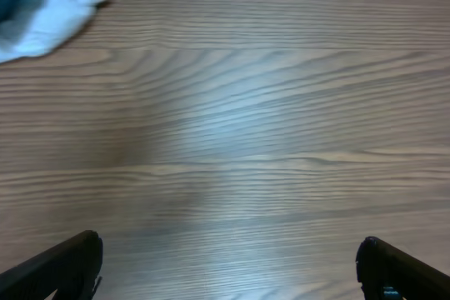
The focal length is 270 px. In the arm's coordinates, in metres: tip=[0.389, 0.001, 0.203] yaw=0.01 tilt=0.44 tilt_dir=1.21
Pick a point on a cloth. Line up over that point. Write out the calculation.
Cloth: pixel (46, 21)
Going straight down, the gripper lands at: (198, 171)
Error right in the image: about -0.136 m
Error up in the image: about 0.137 m
Image right, in the arm's axes = (cos(yaw), sin(yaw)) = (cos(0.01), sin(0.01)) = (1.000, 0.010)
Image up, in the arm's axes = (-sin(yaw), cos(yaw)) = (-0.010, 1.000)
Move = error right * image right + error up * image up = -0.136 * (1.000, 0.010) + 0.137 * (-0.010, 1.000) = (-0.137, 0.136) m
Target = tip + move = (0.389, 0.001) + (-0.137, 0.136) = (0.252, 0.137) m
Length of the move = sqrt((-0.137)^2 + 0.136^2) = 0.193 m
Lined up before the move (within 0.02 m)? 0.193 >= 0.02, so no
